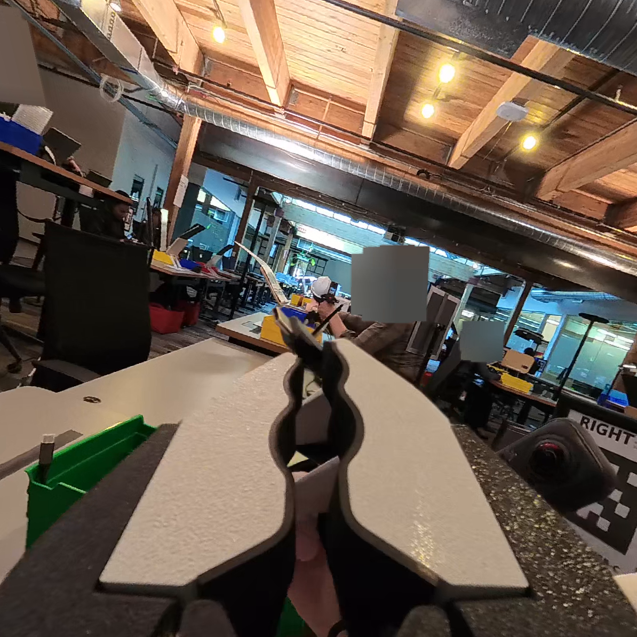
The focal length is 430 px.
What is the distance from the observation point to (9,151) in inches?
79.15

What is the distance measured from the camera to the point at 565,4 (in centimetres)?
220.9

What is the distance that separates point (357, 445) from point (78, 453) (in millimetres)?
481

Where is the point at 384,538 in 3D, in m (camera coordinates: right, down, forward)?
(0.011, 0.037, 0.065)

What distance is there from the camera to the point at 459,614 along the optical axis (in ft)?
0.179

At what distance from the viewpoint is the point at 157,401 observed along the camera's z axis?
100.6cm

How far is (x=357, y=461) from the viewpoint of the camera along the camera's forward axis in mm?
81

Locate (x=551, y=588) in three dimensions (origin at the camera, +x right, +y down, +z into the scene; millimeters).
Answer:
(35, 40, 58)

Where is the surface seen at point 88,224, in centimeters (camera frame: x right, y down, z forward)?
(-158.2, -59.1, 310.8)

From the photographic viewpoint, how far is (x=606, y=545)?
68.1 centimetres

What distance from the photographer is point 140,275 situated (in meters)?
1.704

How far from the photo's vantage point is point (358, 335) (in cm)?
230.3

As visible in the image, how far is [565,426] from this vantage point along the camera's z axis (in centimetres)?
22.3
